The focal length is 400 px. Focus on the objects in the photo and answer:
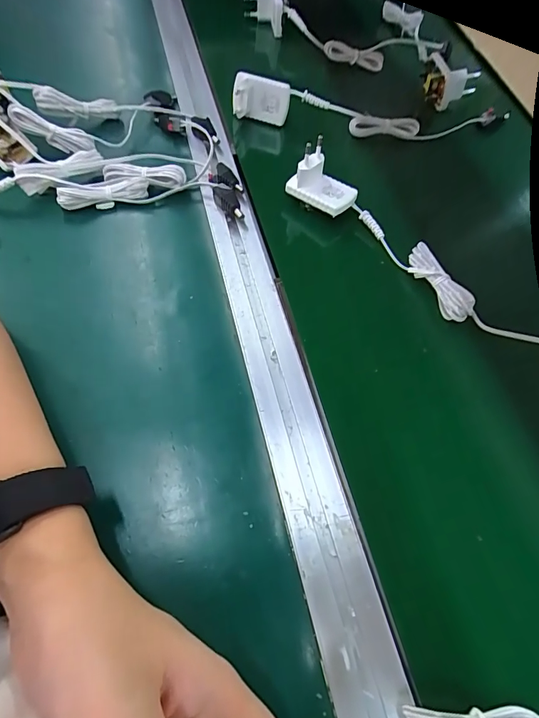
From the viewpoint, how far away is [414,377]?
0.442 meters

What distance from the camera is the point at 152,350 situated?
0.297m

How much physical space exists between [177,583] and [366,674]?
0.376ft

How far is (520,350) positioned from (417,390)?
0.107m

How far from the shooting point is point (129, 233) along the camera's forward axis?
348 mm

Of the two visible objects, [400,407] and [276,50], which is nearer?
[400,407]

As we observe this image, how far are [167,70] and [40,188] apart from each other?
29.5 centimetres

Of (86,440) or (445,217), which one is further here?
(445,217)

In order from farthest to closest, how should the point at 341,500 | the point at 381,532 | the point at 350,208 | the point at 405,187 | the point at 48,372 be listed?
the point at 405,187 → the point at 381,532 → the point at 350,208 → the point at 48,372 → the point at 341,500

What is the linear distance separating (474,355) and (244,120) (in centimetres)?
34.9

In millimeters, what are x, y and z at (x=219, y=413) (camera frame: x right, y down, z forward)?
(-34, 37, 277)

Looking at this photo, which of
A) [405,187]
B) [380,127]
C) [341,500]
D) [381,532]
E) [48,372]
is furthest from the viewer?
[405,187]

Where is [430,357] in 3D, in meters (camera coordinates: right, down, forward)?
(0.170, -0.002, 0.425)

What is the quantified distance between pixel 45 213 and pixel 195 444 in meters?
0.259

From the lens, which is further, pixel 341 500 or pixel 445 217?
pixel 445 217

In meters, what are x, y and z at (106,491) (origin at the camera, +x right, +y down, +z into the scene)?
(-0.100, 0.082, 0.247)

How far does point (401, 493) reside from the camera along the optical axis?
1.585 feet

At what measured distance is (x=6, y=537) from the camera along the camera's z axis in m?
0.180

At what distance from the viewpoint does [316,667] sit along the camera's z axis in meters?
0.211

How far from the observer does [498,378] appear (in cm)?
42.0

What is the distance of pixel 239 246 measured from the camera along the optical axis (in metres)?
0.360

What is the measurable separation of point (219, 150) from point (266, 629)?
411mm

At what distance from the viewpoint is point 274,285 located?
0.329 m
